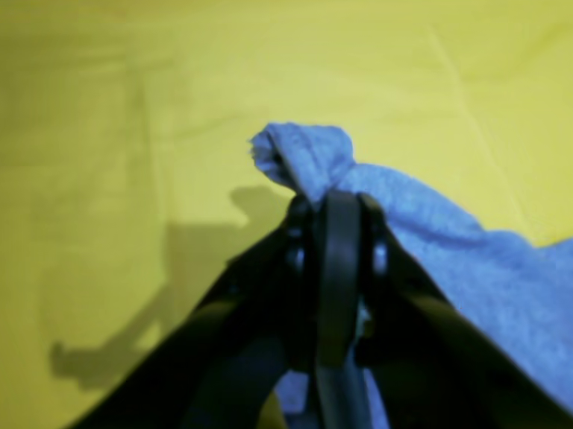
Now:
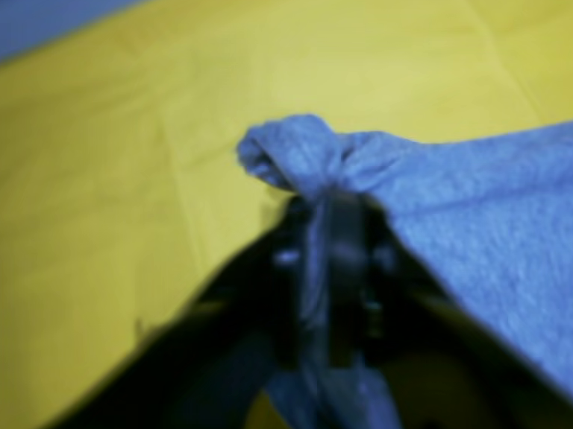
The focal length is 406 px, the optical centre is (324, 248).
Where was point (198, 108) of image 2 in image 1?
[182, 88]
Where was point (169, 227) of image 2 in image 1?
[137, 197]
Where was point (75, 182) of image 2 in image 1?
[36, 135]
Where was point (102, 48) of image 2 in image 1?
[86, 9]
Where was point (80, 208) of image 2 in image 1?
[38, 162]
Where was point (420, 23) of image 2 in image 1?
[401, 55]
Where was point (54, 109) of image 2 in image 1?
[22, 58]
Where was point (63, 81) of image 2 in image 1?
[37, 33]
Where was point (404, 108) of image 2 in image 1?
[379, 125]
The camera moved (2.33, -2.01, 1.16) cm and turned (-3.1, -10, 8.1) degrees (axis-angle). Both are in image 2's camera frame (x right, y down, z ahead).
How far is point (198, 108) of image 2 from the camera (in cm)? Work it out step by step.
In image 1: (182, 88)
Lens distortion: small
Corrected for the turn = (182, 88) rotated by (3.1, 10, -8.1) degrees = (234, 87)
Parallax in x = 234 − 198 = 36 px
Pixels from centre = 234 − 324 = -90 px
Depth = (focal length × move right − pixels from centre × move ahead) ÷ parallax = (406 × 2.33 − (-90) × 1.16) ÷ 36 = (945.98 − (-104.4)) ÷ 36 = 1050.38 ÷ 36 = 29.2 cm
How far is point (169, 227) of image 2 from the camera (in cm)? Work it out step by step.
In image 1: (137, 197)
Lens distortion: small
Corrected for the turn = (137, 197) rotated by (3.1, 10, -8.1) degrees = (210, 199)
Parallax in x = 210 − 169 = 41 px
Pixels from centre = 210 − 324 = -114 px
Depth = (focal length × move right − pixels from centre × move ahead) ÷ parallax = (406 × 2.33 − (-114) × 1.16) ÷ 41 = (945.98 − (-132.24)) ÷ 41 = 1078.22 ÷ 41 = 26.3 cm
